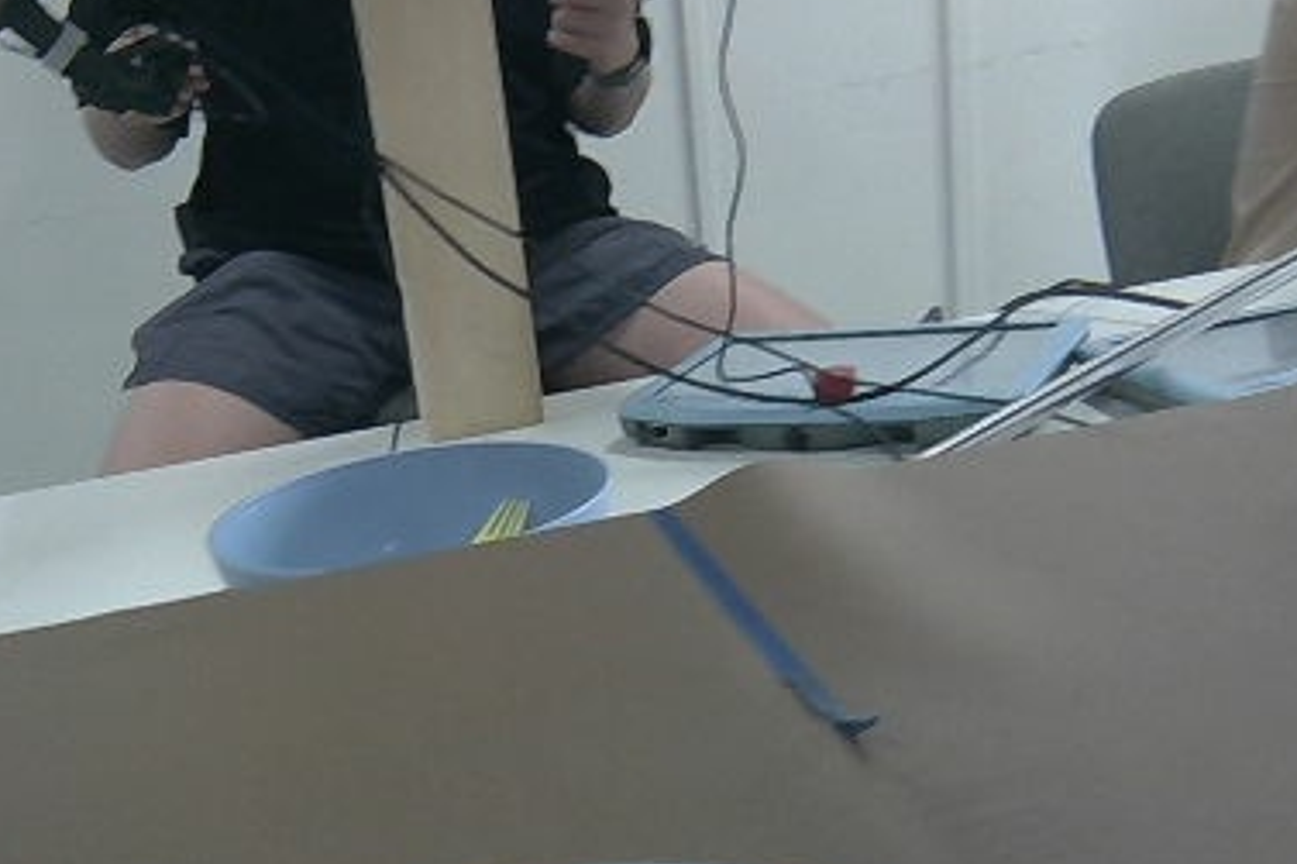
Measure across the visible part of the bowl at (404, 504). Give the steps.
Physical size ≈ 19.5 cm
Edge pixels: (213, 542), (604, 464)
Size in pixels = √((604 − 213)² + (542 − 464)²) = 399 px
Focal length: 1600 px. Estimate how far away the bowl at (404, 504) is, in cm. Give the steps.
Distance from the camera = focal length × physical size / size in pixels = 1600 × 19.5 / 399 = 78.2 cm
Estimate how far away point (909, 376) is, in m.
1.119
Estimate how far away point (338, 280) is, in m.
1.473
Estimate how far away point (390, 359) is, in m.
1.459
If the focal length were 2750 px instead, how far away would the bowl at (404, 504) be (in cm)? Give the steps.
Distance from the camera = focal length × physical size / size in pixels = 2750 × 19.5 / 399 = 134.4 cm
